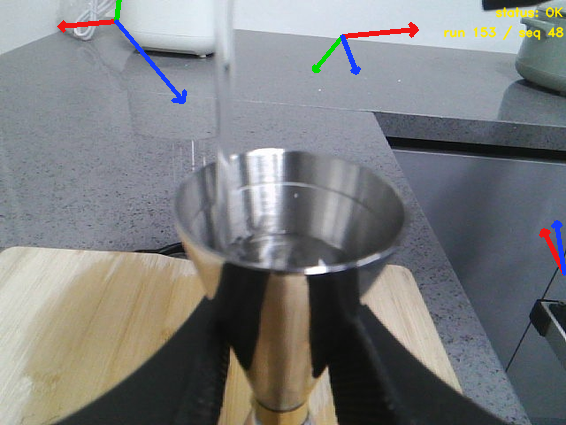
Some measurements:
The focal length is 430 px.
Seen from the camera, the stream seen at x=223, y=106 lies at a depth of 59.7cm.
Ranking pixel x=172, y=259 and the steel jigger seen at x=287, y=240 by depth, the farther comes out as pixel x=172, y=259.
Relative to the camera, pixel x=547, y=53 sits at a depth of 84.4cm.
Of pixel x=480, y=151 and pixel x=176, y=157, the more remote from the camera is pixel x=480, y=151.
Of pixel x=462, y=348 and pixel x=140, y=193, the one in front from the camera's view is pixel x=462, y=348.
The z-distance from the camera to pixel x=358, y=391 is 8.8cm.
